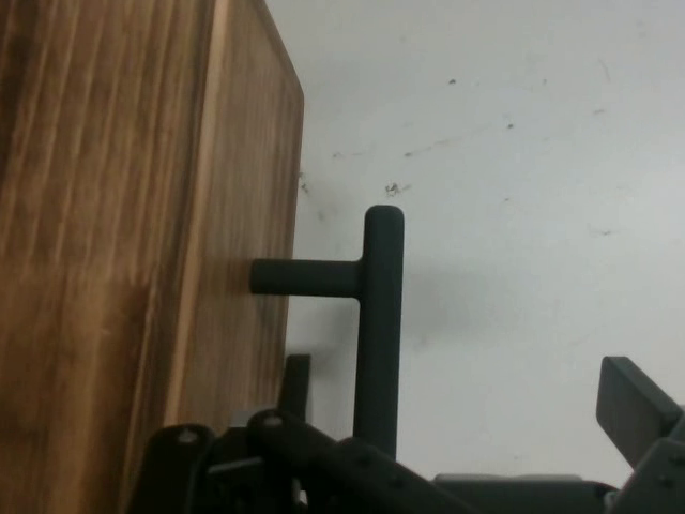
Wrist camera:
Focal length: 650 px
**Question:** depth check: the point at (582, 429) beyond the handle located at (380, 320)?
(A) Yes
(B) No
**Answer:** (A)

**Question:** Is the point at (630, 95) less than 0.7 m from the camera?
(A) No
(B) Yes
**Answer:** (B)

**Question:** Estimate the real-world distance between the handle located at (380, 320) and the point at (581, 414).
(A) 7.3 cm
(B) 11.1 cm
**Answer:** (B)

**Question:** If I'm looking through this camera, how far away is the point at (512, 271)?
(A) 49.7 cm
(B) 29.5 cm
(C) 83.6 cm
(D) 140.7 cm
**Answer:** (B)

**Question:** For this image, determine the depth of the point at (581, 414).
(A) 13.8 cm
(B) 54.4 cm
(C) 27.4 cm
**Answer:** (C)

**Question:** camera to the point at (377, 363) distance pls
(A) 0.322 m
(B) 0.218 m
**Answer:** (B)

